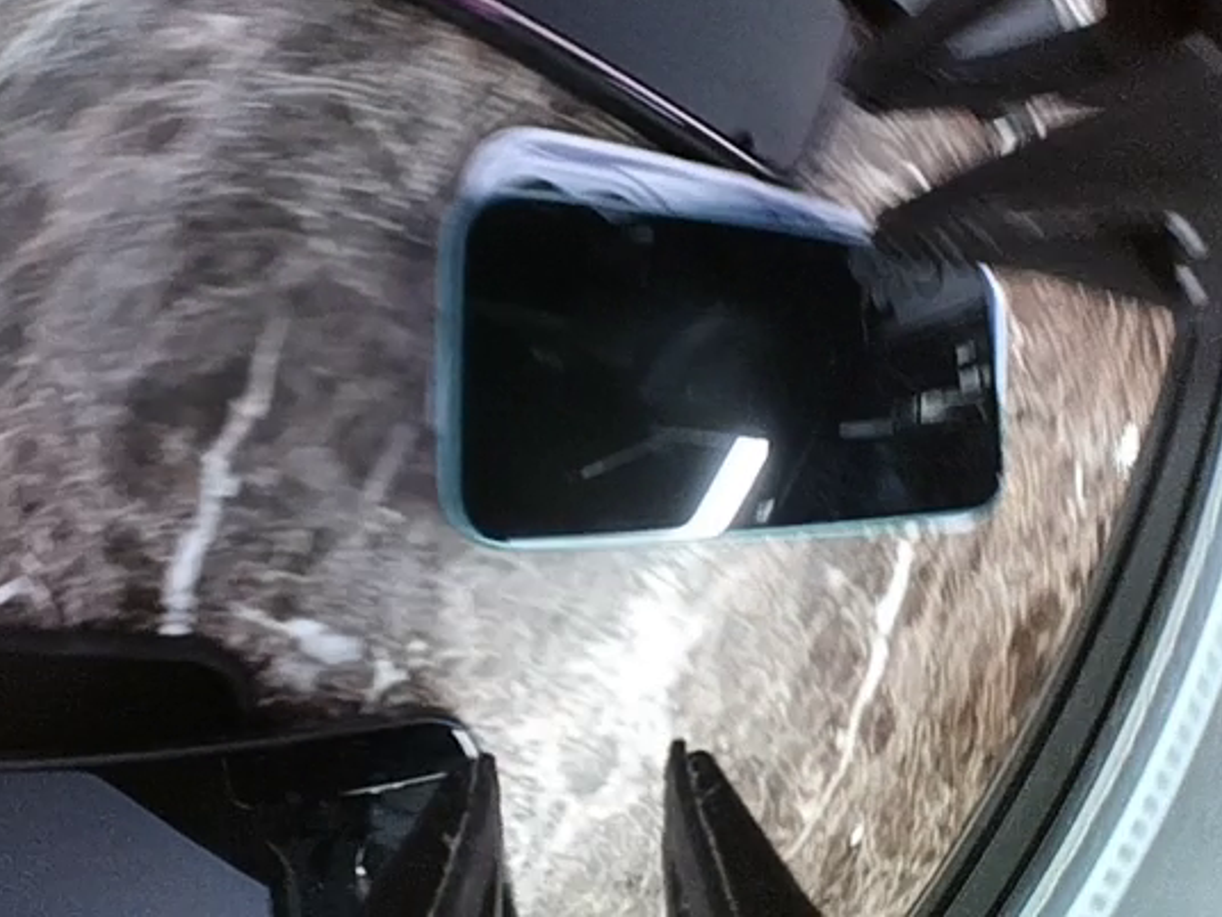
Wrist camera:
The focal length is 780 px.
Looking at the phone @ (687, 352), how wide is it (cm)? Looks like 8.0 cm.
